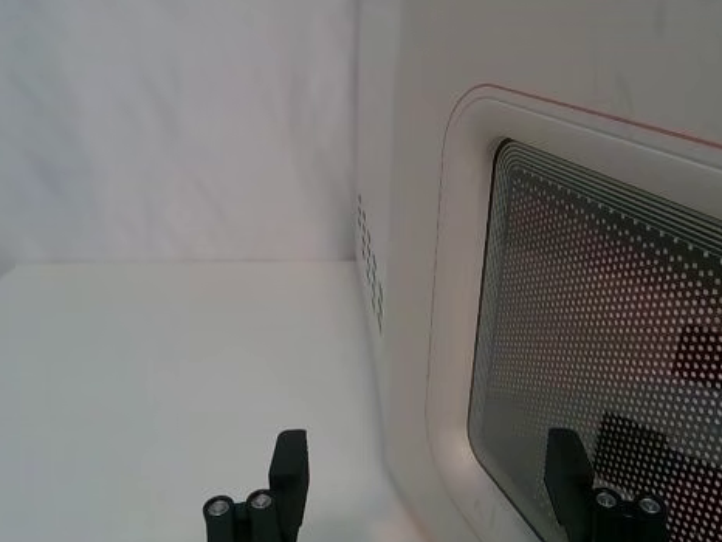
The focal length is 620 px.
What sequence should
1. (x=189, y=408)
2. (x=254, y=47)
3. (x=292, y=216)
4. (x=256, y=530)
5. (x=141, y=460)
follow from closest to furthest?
(x=256, y=530)
(x=141, y=460)
(x=189, y=408)
(x=254, y=47)
(x=292, y=216)

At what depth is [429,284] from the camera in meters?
0.25

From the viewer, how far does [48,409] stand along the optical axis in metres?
0.39

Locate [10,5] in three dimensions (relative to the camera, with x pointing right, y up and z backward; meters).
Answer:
(-0.272, 0.207, -0.477)

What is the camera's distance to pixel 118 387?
0.41 m

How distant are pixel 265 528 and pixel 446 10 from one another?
0.17 meters

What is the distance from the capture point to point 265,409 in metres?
0.39

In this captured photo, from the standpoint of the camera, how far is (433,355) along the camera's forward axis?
26.1cm

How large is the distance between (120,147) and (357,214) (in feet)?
0.69

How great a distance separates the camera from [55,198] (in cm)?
55.2

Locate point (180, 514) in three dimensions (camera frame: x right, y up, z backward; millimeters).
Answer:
(-88, -120, -313)

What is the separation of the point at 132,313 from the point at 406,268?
1.015ft

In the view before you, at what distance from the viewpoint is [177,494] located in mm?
325

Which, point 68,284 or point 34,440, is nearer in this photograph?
point 34,440

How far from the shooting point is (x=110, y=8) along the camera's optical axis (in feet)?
1.58

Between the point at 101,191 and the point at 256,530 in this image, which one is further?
the point at 101,191

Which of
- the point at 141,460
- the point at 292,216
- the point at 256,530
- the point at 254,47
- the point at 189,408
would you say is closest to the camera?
the point at 256,530

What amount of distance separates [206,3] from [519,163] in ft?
1.25

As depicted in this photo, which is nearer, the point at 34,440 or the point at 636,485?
the point at 636,485

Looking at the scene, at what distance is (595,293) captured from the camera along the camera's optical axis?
16.9cm

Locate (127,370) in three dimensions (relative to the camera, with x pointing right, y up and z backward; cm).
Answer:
(-15.6, -6.7, -42.4)

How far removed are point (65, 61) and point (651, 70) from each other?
1.617ft

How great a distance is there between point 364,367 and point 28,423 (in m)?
0.21
